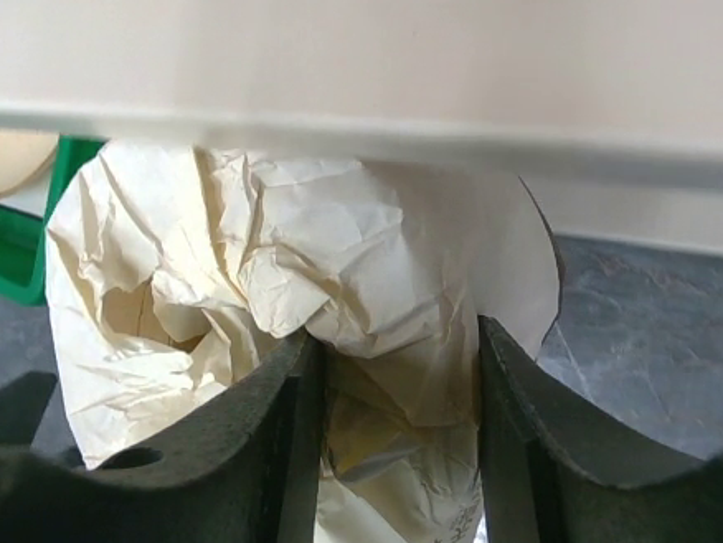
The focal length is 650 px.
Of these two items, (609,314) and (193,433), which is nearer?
(193,433)

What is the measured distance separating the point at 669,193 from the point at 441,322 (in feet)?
0.55

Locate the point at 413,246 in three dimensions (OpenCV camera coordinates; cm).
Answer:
(1.0, -0.5, 12.2)

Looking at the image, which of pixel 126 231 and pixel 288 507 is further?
pixel 126 231

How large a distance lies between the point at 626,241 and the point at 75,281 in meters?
0.21

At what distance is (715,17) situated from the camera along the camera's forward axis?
0.06m

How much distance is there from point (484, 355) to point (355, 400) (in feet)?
0.09

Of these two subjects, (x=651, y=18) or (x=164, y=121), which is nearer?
(x=651, y=18)

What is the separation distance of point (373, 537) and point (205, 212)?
0.246ft

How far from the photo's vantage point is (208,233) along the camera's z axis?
0.13 m

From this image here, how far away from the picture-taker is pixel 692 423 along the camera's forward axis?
0.879 ft

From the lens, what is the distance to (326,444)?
0.431 ft

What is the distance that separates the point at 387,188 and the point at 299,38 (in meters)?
0.04

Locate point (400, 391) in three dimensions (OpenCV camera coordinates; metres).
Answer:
(0.008, 0.024, 0.128)

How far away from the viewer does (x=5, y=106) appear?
12.3 centimetres

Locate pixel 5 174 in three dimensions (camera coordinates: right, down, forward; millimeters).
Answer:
(-247, -68, 463)

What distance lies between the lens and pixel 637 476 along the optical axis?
61 mm

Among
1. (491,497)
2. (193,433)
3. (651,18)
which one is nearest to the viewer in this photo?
(651,18)

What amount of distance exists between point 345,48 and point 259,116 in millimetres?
16

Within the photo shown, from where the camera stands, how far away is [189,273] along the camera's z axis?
0.14 meters

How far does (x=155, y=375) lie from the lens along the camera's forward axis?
0.491ft

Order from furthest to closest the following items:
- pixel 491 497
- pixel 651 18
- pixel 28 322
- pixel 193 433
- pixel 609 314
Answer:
pixel 28 322 → pixel 609 314 → pixel 491 497 → pixel 193 433 → pixel 651 18

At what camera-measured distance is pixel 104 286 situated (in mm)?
147
